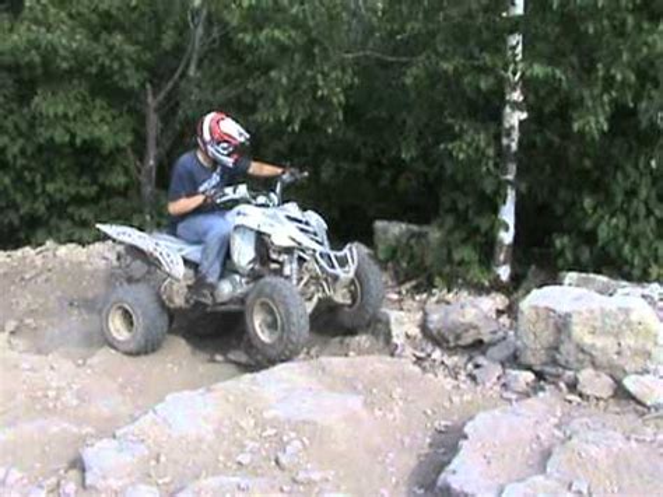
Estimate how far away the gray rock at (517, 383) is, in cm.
547.7
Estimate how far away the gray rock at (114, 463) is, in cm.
468.8
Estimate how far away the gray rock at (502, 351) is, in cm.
586.7
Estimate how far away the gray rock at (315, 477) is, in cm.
459.8
